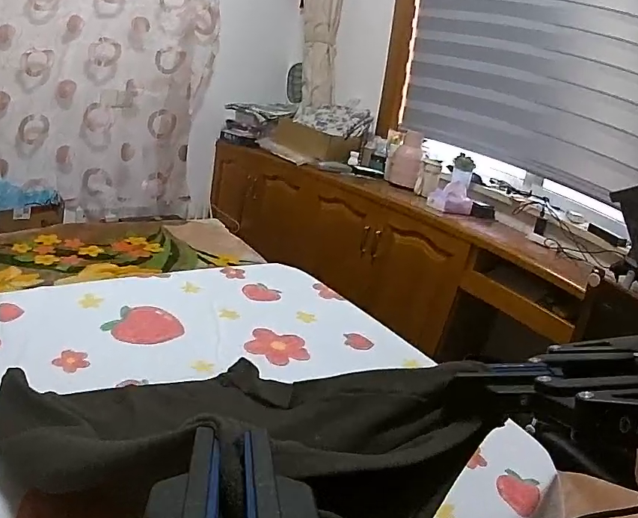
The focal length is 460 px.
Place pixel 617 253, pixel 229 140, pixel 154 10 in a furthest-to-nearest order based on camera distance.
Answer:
1. pixel 229 140
2. pixel 154 10
3. pixel 617 253

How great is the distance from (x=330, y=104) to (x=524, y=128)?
1.01 meters

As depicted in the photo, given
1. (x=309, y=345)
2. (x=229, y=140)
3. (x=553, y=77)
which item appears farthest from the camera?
(x=229, y=140)

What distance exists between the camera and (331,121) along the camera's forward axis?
2.07m

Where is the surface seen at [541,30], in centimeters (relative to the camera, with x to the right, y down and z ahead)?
(90.4, -91.6, 149.7)

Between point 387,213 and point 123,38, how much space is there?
1408 millimetres

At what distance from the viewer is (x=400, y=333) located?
4.998 ft

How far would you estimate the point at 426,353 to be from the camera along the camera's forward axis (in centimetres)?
144.0

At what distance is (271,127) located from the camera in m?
2.13

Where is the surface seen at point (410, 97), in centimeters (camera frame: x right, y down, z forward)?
(44.2, -74.9, 201.7)

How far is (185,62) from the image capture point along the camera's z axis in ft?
6.74

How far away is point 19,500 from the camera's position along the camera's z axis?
0.20 metres

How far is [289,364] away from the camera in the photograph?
0.42m

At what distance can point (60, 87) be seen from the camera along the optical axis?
66.49 inches

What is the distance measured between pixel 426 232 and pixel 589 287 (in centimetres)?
63.5

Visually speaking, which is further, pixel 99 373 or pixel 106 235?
pixel 106 235

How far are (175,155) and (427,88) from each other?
124.5cm

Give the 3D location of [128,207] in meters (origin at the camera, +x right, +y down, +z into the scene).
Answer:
(-0.907, -0.270, 2.086)

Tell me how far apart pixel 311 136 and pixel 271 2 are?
985mm

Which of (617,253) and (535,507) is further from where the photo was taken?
(617,253)

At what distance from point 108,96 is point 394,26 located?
4.500 ft

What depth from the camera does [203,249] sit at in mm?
1419
